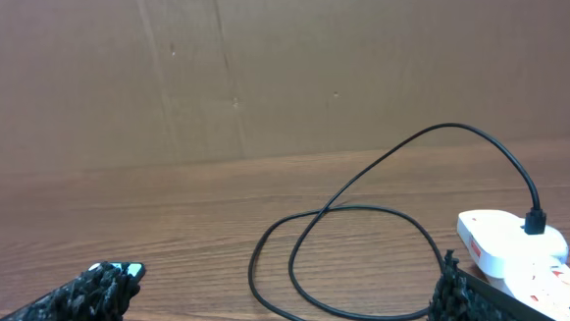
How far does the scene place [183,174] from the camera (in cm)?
63.0

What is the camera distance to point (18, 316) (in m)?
0.06

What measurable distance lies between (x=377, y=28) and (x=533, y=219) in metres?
0.38

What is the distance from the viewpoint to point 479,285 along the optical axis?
0.252 ft

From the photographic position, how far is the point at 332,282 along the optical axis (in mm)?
332

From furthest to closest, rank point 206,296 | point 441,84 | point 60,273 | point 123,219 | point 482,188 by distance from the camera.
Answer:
point 441,84 → point 123,219 → point 482,188 → point 60,273 → point 206,296

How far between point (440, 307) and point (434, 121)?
0.56m

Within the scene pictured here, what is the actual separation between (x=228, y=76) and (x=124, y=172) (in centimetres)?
31.4

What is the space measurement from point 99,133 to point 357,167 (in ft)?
1.78

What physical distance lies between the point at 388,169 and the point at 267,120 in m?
0.24

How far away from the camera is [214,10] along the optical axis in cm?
55.5

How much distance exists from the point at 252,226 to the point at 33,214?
0.42m

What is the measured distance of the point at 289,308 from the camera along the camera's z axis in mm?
307

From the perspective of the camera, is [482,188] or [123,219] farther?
[123,219]

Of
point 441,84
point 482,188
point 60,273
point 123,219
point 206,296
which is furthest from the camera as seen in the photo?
point 441,84

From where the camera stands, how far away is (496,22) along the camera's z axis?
51.1 cm

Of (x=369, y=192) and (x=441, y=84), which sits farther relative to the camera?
(x=441, y=84)

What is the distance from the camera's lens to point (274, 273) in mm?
354

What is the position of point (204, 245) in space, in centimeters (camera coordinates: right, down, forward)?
(-10.5, 11.2, 41.4)

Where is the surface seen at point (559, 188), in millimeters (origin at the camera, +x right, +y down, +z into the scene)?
(372, 39, 428)

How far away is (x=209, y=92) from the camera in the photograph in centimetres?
61.5

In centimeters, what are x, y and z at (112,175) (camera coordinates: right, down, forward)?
(-36.8, 3.2, 67.4)

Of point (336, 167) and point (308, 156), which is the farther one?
point (308, 156)
